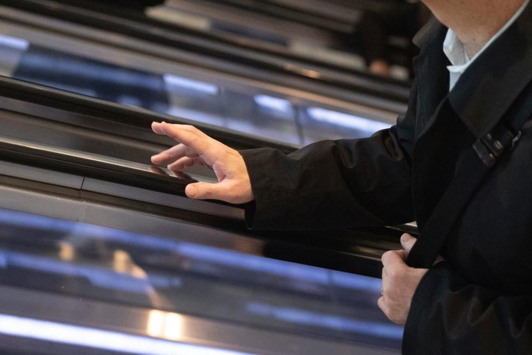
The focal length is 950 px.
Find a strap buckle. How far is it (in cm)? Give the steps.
Location: (495, 146)
Edges: (477, 155), (522, 133)
Size in the image = √((522 - 477)² + (155 - 133)²) = 50 px
Real size ≈ 7.0 cm
Distance = focal length × real size / size in the image = 950 × 7.0 / 50 = 133.0 cm
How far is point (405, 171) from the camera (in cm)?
154.6
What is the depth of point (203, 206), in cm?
151.9
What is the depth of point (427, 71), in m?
1.47
